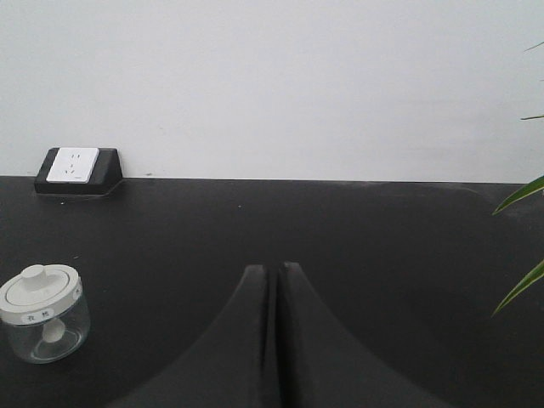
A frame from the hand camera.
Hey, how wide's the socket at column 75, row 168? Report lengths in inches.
3.5
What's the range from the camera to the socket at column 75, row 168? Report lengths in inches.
34.0
